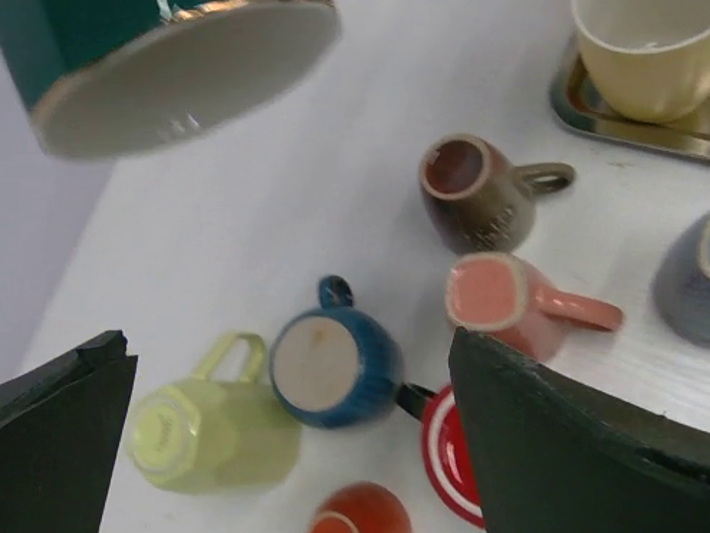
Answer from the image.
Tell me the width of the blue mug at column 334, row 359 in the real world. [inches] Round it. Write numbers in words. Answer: three inches
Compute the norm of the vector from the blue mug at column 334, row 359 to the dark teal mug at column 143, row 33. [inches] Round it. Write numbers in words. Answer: eleven inches
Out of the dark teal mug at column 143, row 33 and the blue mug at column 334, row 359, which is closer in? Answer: the dark teal mug
